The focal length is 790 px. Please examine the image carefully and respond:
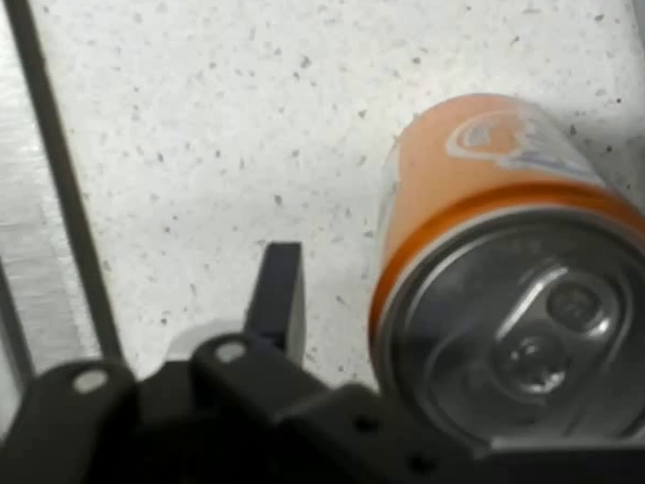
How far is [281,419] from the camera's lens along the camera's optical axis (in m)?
0.097

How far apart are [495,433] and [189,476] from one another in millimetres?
55

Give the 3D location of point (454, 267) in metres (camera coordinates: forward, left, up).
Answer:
(0.131, -0.022, -0.004)

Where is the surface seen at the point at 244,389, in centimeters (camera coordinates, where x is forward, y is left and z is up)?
(10.6, 1.0, -1.9)

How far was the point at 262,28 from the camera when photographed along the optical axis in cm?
21.8

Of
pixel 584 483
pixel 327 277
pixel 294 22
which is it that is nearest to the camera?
pixel 584 483

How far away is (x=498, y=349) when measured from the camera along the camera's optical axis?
135 millimetres

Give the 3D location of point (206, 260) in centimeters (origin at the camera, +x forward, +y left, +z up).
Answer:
(24.4, 3.5, -0.5)

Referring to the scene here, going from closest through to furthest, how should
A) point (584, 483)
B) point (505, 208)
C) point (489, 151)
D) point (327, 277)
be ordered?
point (584, 483) < point (505, 208) < point (489, 151) < point (327, 277)

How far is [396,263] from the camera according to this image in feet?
0.446

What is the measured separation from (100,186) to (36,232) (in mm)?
24

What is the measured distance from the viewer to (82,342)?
0.832 feet

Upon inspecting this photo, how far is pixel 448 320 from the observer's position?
0.135 m

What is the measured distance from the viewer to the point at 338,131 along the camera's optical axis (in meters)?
0.226

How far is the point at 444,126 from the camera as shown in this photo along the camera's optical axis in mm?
187

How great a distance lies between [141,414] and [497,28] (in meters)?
0.148

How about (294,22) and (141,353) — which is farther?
(141,353)

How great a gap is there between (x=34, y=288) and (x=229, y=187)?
0.226ft

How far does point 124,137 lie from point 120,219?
0.084 ft

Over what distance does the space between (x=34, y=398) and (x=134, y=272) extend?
0.143 meters

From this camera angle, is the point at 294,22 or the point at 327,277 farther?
the point at 327,277

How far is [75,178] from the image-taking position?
23.9cm

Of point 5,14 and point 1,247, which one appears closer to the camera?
point 5,14
